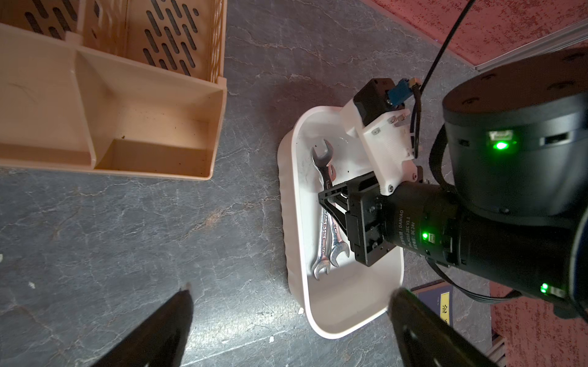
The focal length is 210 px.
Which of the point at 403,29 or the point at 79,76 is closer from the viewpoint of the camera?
the point at 79,76

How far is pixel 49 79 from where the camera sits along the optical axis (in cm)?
13.9

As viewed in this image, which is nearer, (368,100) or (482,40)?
(368,100)

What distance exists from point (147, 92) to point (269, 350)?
11.59 inches

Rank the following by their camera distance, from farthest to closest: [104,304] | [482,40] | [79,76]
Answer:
[482,40]
[104,304]
[79,76]

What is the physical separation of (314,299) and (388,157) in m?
0.202

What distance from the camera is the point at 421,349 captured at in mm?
79

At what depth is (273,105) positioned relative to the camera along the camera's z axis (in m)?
0.279

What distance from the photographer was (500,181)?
0.337ft

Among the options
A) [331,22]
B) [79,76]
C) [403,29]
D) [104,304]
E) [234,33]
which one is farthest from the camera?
[403,29]

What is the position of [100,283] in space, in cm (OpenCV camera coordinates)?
(-17.6, 8.5, 18.6)

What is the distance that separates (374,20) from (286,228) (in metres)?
0.396

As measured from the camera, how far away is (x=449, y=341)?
0.212 feet

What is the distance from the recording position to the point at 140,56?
0.673 ft

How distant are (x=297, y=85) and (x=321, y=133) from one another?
73 millimetres

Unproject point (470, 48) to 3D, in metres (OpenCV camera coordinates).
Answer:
(0.472, -0.340, 0.556)

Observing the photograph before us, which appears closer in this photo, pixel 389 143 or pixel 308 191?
pixel 389 143

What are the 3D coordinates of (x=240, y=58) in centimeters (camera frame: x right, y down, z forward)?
(-6.7, -14.7, 25.9)

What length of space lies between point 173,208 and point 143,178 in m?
0.039

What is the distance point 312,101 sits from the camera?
310 millimetres

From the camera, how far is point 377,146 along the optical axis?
18.9 cm

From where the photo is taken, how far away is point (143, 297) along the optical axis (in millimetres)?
201

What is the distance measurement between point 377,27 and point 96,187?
482 mm
